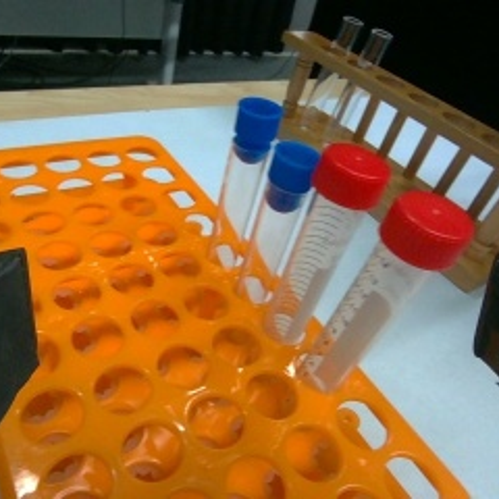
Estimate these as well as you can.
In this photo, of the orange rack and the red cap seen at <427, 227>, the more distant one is the orange rack.
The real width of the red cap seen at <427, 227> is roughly 20 millimeters.
